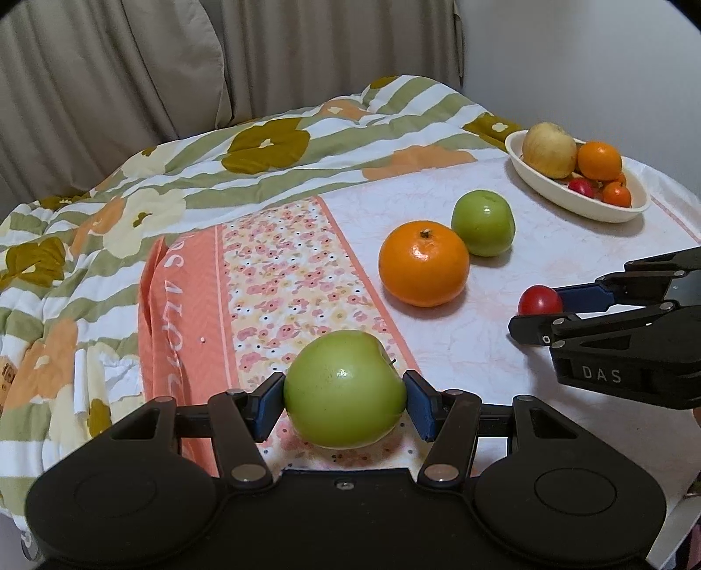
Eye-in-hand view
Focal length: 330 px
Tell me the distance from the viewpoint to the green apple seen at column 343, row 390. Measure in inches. about 4.7 inches
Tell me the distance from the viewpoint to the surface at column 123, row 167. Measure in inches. about 38.3 inches
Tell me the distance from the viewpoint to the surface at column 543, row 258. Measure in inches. about 9.5 inches
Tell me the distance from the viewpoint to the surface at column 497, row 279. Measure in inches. about 9.1 inches
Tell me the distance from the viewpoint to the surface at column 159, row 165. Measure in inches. about 37.0 inches
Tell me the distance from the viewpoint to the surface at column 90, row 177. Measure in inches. about 39.6 inches
